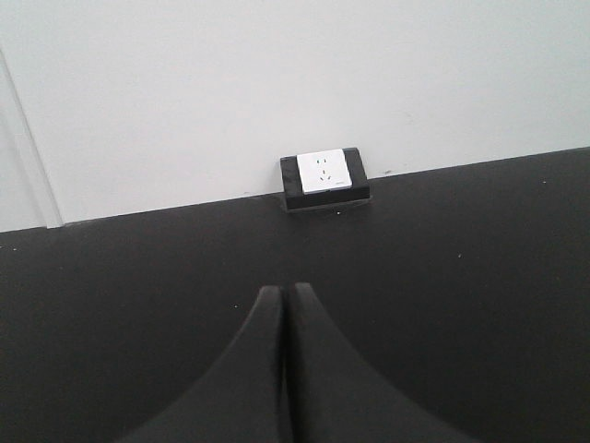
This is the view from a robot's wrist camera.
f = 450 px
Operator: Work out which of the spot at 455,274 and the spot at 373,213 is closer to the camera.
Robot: the spot at 455,274
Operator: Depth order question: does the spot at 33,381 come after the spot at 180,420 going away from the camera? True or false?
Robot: true
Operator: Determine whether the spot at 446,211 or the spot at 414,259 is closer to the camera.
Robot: the spot at 414,259
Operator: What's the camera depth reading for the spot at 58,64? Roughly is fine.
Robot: roughly 736mm
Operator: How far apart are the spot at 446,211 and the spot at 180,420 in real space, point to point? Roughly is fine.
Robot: roughly 683mm
